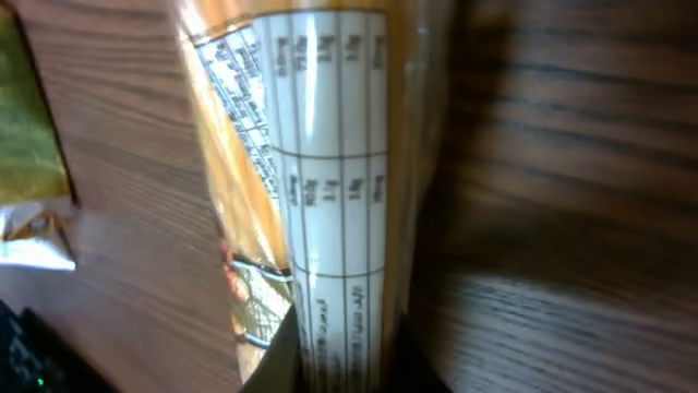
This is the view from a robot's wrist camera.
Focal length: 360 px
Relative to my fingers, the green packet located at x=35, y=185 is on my left.
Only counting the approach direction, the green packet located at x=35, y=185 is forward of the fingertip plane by 12.8 centimetres.
